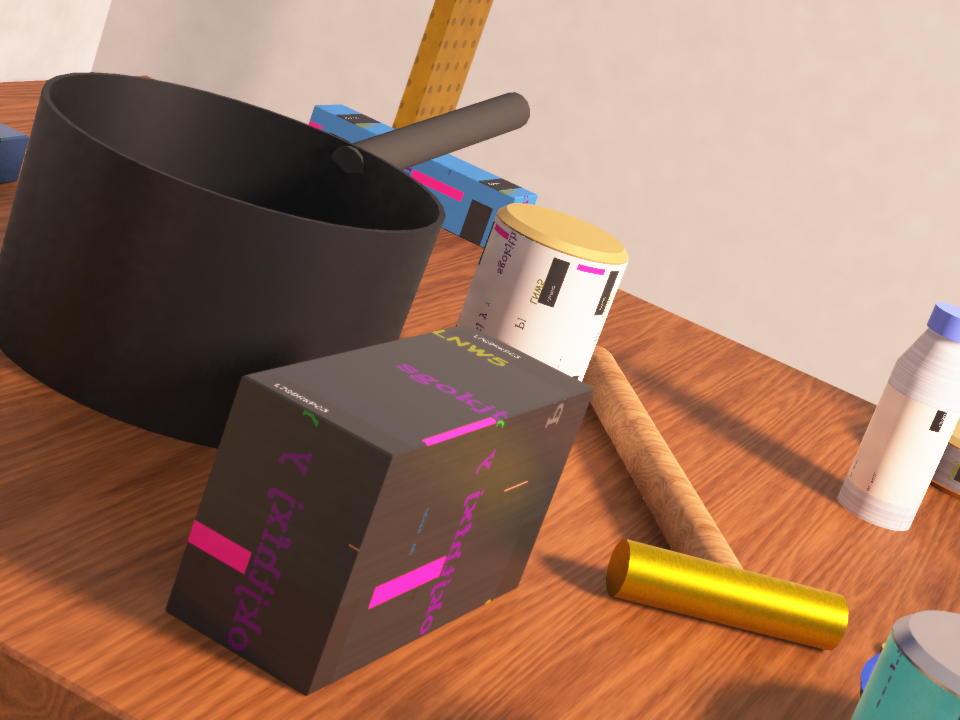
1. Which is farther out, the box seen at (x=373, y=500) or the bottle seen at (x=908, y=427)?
the bottle
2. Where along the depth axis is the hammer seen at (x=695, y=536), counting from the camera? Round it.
94 cm
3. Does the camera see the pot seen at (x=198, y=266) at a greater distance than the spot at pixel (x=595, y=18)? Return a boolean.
false
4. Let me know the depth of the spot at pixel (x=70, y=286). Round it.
89 cm
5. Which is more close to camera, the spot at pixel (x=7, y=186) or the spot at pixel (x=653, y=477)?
the spot at pixel (x=653, y=477)
